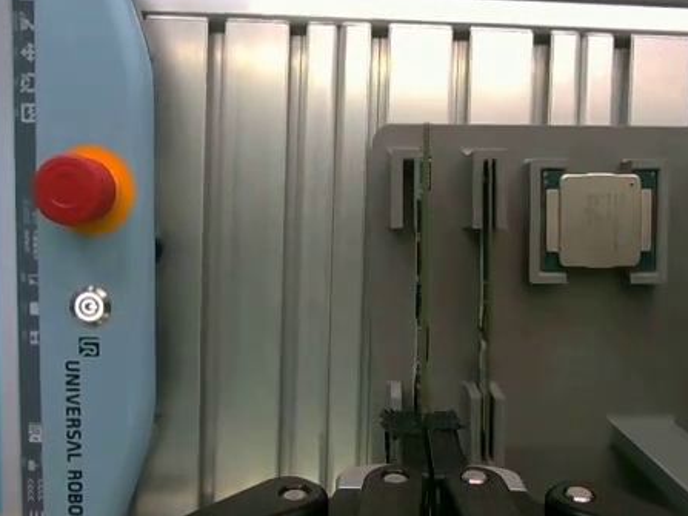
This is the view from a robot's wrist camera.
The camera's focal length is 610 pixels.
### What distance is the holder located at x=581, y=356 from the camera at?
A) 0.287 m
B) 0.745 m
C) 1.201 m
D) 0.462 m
A

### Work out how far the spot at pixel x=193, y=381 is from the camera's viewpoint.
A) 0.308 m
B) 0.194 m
A

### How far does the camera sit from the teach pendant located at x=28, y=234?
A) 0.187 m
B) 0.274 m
B

